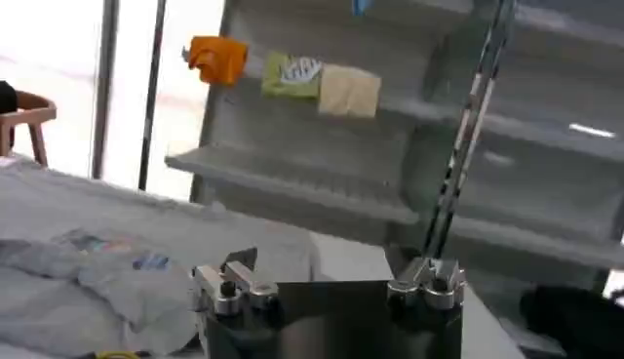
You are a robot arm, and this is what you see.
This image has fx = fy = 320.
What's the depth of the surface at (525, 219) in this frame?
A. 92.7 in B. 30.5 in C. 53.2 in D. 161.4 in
C
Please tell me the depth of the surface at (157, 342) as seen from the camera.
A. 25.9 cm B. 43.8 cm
A
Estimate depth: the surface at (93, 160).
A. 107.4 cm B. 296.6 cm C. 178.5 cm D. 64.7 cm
C
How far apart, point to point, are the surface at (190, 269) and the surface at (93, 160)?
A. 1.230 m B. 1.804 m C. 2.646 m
B
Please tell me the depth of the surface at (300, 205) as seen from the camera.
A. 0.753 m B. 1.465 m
B
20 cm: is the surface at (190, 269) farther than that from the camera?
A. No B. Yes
B
